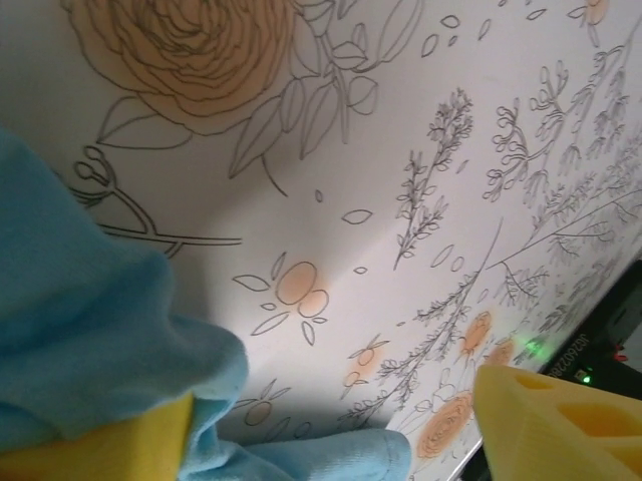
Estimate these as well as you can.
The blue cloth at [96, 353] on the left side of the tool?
Yes.

